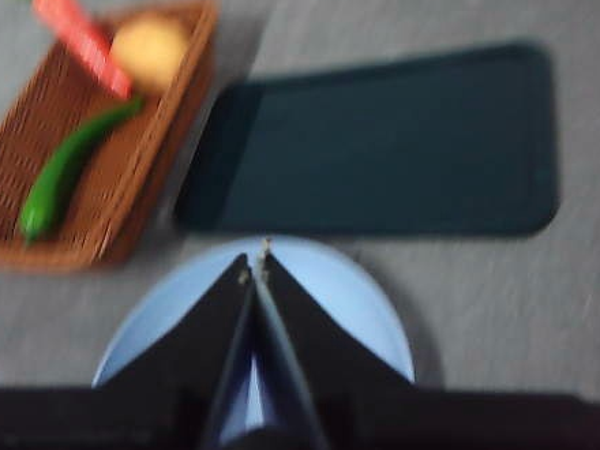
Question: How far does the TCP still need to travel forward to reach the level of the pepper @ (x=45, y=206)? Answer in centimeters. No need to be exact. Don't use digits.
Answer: thirty-three centimetres

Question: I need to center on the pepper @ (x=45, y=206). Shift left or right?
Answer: left

